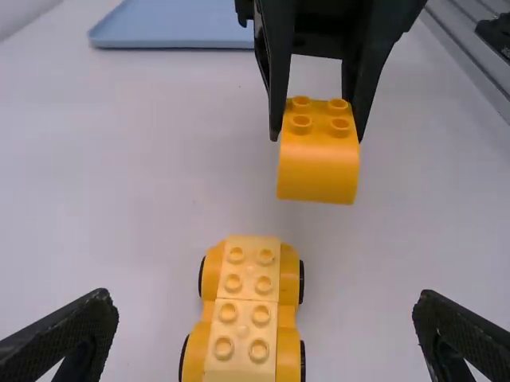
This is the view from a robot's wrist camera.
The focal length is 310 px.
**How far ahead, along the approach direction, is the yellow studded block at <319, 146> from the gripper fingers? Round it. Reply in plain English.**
The forward distance from the fingertips along the gripper's axis to the yellow studded block at <319, 146> is 5 centimeters.

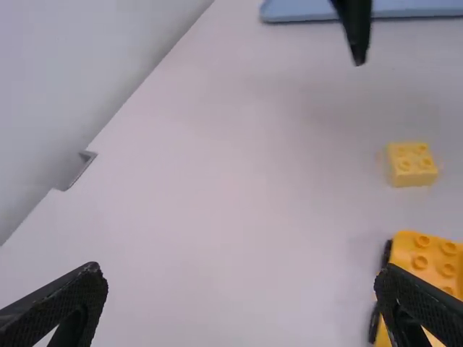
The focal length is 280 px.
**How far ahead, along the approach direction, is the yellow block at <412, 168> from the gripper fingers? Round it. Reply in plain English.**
The forward distance from the fingertips along the gripper's axis to the yellow block at <412, 168> is 15 centimeters.

